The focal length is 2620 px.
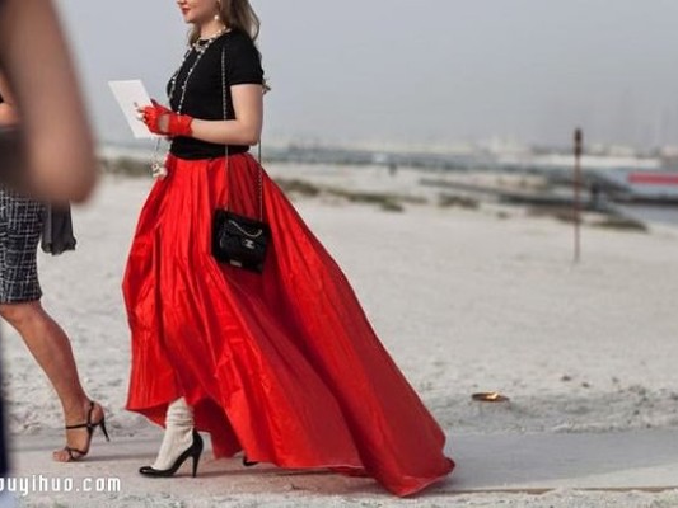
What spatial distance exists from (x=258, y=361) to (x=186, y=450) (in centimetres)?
74

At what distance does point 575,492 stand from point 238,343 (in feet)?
4.60

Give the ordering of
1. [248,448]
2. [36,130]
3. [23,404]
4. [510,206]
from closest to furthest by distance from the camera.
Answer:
[36,130] < [248,448] < [23,404] < [510,206]

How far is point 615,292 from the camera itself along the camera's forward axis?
27.4 m

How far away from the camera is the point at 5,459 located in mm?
2578

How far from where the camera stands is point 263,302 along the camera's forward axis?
8.38m

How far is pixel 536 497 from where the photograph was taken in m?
8.61

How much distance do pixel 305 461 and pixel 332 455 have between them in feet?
0.46

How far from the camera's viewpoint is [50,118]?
2.25 m

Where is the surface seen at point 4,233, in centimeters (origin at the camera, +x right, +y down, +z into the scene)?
(-110, -7, 858)

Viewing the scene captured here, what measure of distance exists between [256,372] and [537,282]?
20127 millimetres

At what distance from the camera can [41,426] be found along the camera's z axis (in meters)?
10.7

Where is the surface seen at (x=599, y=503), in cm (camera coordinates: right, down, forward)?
(84, 80, 841)

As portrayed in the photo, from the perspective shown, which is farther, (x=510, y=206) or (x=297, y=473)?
(x=510, y=206)

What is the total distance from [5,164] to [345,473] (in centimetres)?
641

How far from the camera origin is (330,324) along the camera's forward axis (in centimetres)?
837

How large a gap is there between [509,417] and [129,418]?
1877 millimetres

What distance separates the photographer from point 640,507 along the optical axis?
8.39m

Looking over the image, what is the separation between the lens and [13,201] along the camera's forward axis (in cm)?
858

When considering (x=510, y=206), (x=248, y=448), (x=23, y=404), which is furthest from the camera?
(x=510, y=206)

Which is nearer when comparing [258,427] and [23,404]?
[258,427]

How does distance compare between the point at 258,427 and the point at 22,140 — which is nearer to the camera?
the point at 22,140

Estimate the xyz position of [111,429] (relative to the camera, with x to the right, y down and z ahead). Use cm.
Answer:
(-93, 72, 1069)
